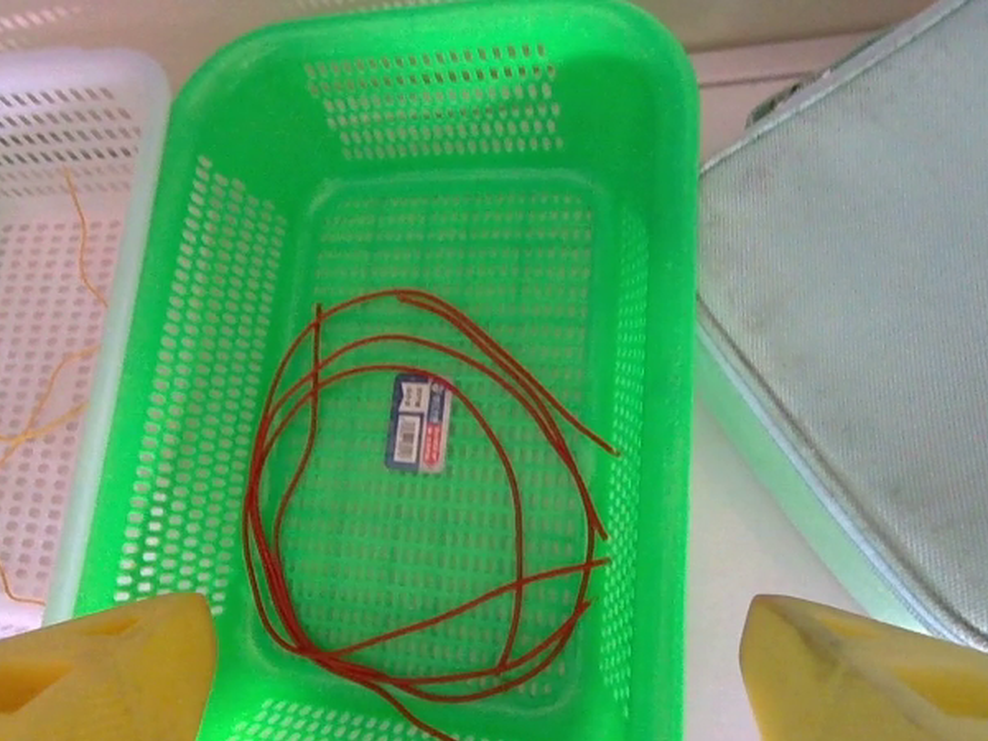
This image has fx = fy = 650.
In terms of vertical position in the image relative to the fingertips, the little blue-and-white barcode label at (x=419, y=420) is further up.
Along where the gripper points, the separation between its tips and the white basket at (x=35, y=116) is 34.8 centimetres.
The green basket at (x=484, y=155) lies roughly 33.4 centimetres from the fingertips.
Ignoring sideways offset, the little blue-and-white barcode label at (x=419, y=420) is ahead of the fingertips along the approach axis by 24.9 centimetres.
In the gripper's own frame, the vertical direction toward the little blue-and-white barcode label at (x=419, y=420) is down.
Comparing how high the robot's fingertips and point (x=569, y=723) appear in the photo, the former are higher.
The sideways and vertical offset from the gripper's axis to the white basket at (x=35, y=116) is 26.6 centimetres left and 4.9 centimetres up.
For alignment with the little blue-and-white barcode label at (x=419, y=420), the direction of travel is left.
